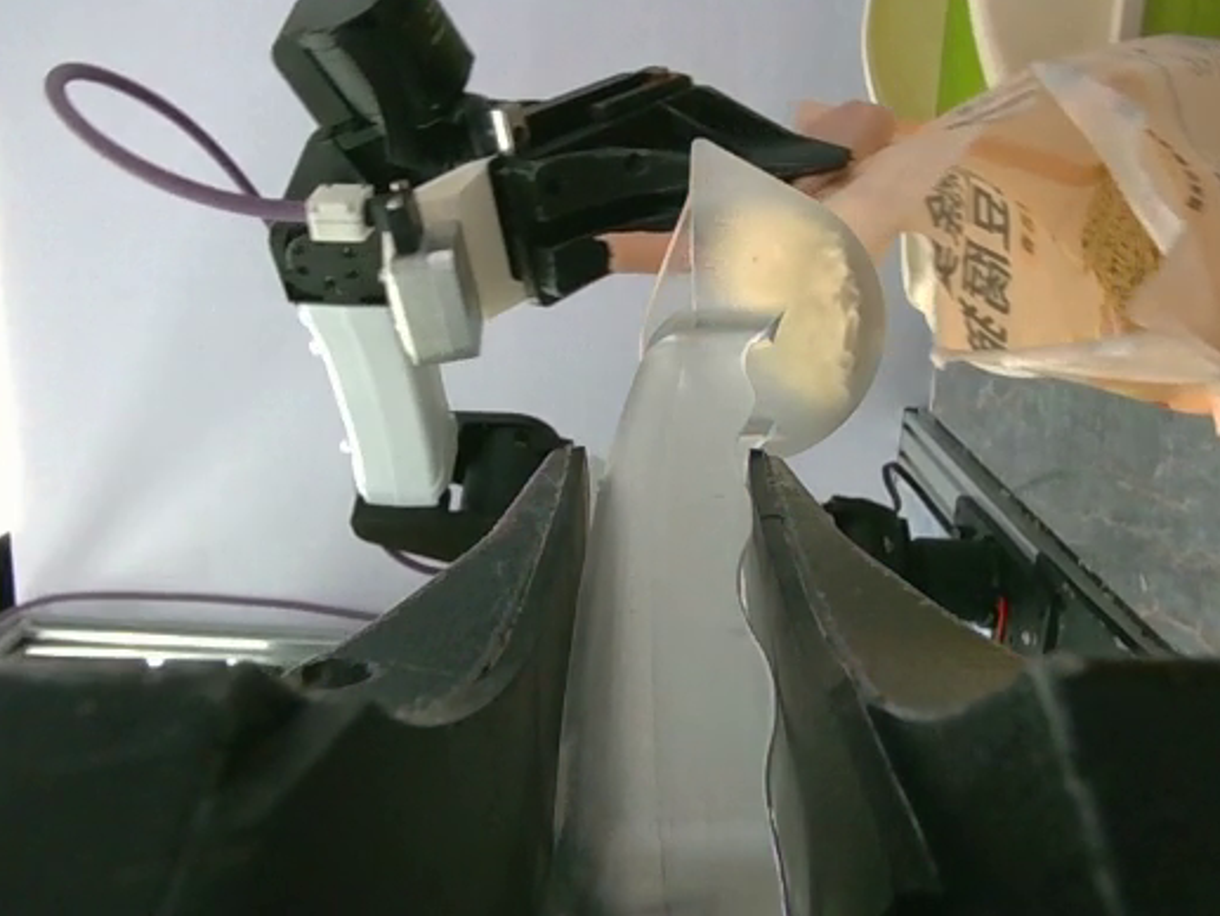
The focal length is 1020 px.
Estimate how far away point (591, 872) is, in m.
0.101
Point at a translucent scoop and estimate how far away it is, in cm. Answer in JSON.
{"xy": [765, 258], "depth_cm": 19.0}
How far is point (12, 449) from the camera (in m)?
1.019
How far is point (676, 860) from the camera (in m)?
0.101
